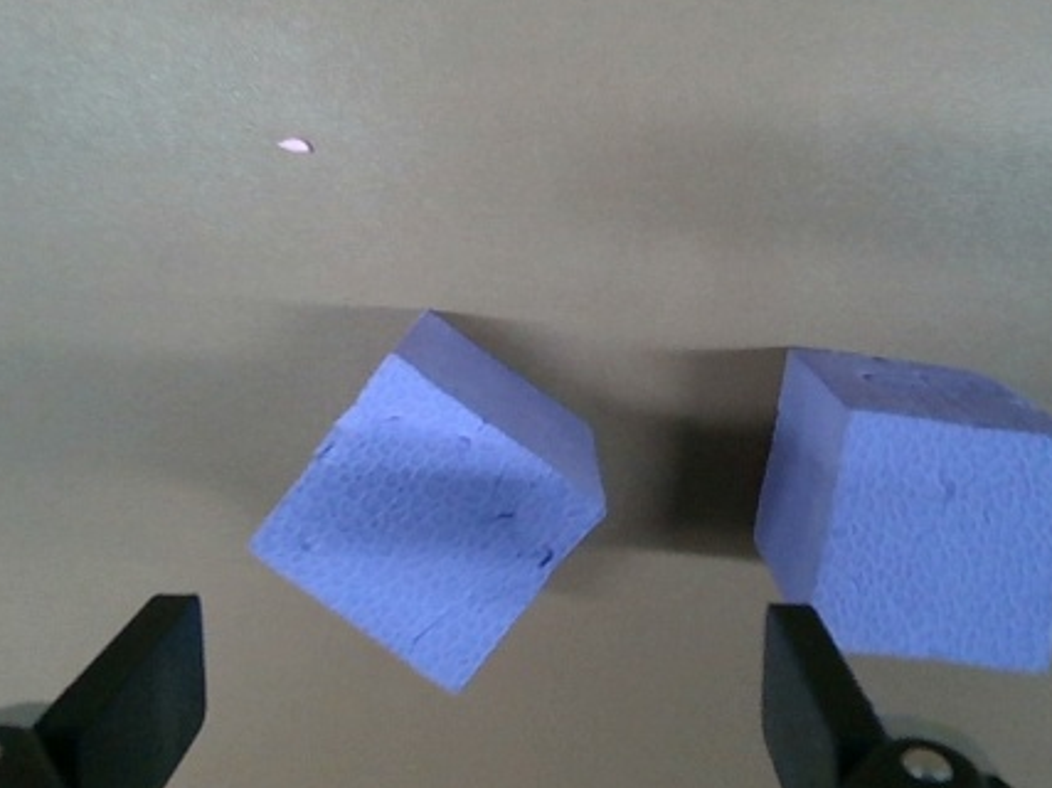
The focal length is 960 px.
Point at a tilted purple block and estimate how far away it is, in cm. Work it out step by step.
Position in the image: (434, 501)
Opposite edges: (333, 426), (545, 582)
Span in pixels = √((545 − 333)² + (582 − 426)²) = 263 px
Physical span ≈ 6.1 cm
Depth = focal length × physical span ÷ span in pixels = 960 × 6.1 ÷ 263 = 22.3 cm
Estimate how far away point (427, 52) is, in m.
0.26
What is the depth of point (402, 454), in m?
0.22
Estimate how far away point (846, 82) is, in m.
0.26
